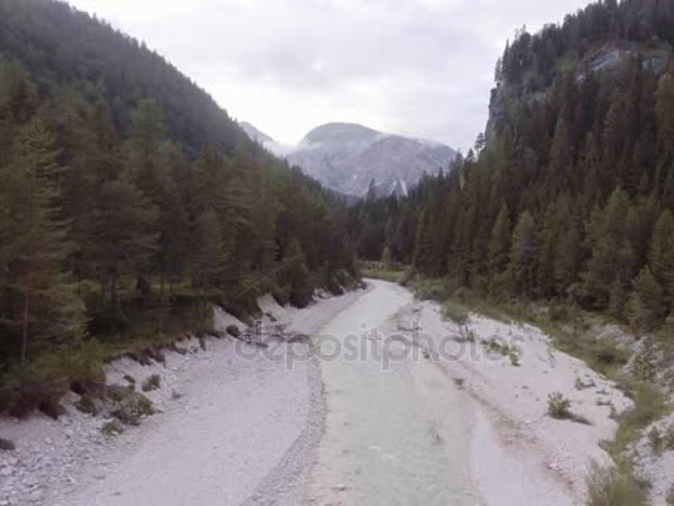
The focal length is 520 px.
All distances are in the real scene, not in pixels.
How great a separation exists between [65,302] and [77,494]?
25.2ft

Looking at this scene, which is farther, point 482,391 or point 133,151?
point 133,151

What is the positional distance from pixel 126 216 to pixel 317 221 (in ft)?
171

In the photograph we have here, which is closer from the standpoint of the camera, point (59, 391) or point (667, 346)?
point (59, 391)

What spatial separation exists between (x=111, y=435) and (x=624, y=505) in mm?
15407

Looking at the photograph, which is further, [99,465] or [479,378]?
[479,378]

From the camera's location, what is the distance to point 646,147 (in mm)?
63345

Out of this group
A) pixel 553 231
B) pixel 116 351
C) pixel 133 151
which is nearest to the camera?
pixel 116 351

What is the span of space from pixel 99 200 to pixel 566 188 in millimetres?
59562

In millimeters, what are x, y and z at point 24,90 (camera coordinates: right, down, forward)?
(-17351, -9037, 30860)

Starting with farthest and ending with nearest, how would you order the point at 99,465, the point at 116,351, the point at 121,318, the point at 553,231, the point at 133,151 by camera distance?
the point at 553,231
the point at 133,151
the point at 121,318
the point at 116,351
the point at 99,465

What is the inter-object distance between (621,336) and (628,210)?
48.9 feet

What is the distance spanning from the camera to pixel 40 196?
17.7m

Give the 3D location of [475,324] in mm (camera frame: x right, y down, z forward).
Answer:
(12443, 6439, 46251)

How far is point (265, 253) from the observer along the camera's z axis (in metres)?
52.2

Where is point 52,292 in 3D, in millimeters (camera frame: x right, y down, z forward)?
(-9308, 1291, 18117)

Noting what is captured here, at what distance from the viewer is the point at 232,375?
1080 inches

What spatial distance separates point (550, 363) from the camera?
2916 cm

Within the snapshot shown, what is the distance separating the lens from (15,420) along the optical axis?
52.5 feet

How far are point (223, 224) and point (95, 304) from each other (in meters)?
13.3

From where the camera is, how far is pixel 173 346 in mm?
28559

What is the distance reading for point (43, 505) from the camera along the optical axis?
12.9m

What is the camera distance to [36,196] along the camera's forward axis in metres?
17.6
